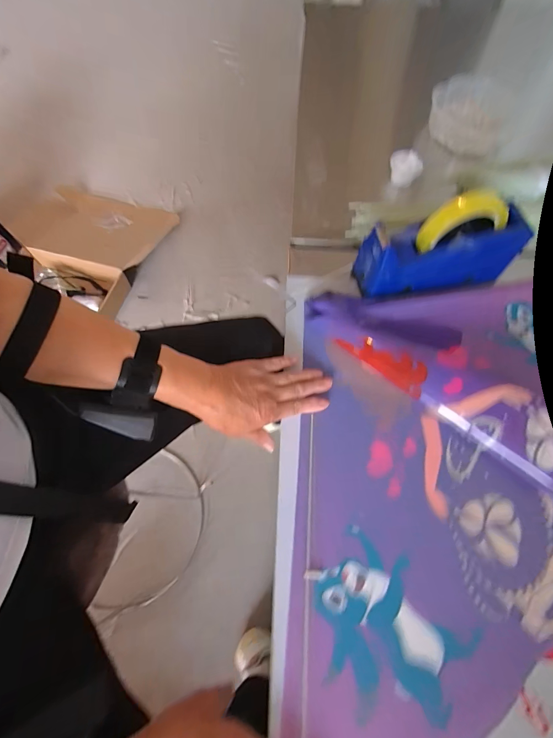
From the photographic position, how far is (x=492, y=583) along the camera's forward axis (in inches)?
13.27

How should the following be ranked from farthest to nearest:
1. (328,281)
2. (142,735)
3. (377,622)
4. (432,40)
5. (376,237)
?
1. (432,40)
2. (328,281)
3. (376,237)
4. (377,622)
5. (142,735)

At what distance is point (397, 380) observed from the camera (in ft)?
1.340

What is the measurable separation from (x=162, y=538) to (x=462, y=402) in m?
0.700

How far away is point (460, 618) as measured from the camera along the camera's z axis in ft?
1.062

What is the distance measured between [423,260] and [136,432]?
39.7 centimetres

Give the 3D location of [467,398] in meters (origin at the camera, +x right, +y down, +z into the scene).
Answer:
(0.222, 0.034, 0.376)

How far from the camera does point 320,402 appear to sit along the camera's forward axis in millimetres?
408

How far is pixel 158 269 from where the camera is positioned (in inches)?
39.91

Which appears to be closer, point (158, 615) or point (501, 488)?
point (501, 488)

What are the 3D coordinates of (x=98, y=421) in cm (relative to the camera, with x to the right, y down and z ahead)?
(-17.0, 5.0, 30.9)

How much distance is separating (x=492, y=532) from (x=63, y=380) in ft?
1.535

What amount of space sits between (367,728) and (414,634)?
8.6 cm

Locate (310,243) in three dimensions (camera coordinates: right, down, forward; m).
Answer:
(0.055, -0.202, 0.522)

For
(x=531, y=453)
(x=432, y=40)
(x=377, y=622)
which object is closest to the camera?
(x=377, y=622)

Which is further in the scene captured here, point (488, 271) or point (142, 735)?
point (488, 271)

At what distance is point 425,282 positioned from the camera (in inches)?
17.80

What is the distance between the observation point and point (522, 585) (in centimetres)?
33.9

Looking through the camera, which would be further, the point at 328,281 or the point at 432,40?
the point at 432,40

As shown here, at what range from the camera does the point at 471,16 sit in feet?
2.903

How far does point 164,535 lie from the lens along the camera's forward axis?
29.51 inches

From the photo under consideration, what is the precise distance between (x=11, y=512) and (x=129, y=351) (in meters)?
0.160

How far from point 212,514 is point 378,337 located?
60.8 centimetres
